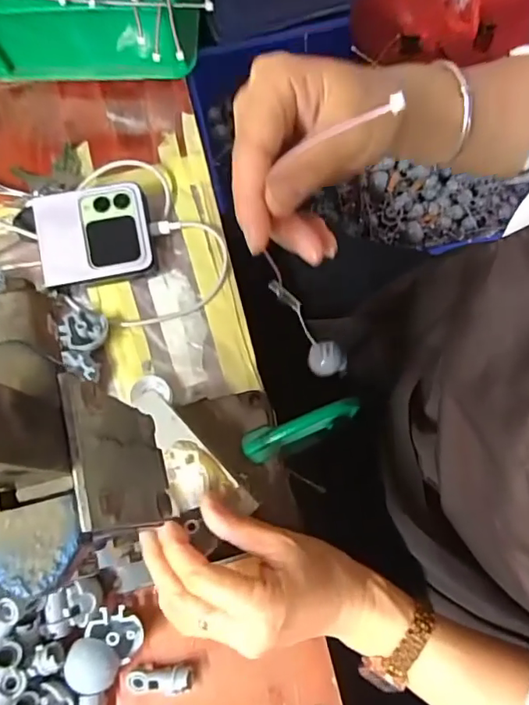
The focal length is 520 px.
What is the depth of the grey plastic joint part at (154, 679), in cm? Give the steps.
Endpoints: (124, 683), (193, 677)
Real size ~ 4.7 cm
Size in the image = sqrt((193 - 124)**2 + (683 - 677)**2) = 69 px
Distance = focal length * real size / size in the image = 520 * 4.7 / 69 = 35.4 cm
